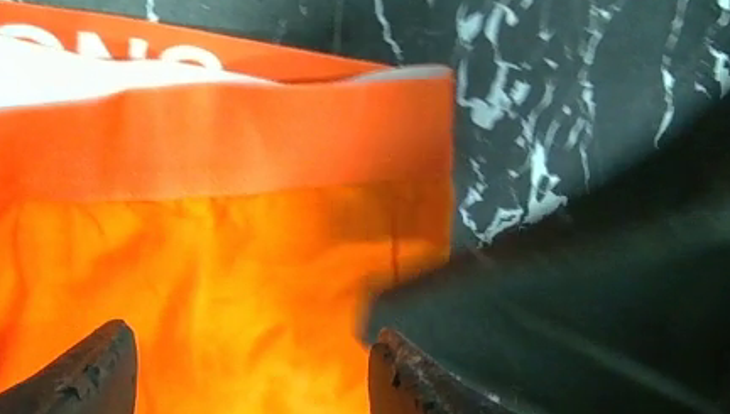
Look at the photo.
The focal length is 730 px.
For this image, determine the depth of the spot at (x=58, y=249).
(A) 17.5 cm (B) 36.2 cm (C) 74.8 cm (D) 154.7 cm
(A)
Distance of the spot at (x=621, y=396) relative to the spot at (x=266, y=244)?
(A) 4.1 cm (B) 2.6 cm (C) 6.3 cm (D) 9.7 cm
(D)
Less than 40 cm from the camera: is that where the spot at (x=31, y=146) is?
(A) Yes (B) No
(A)
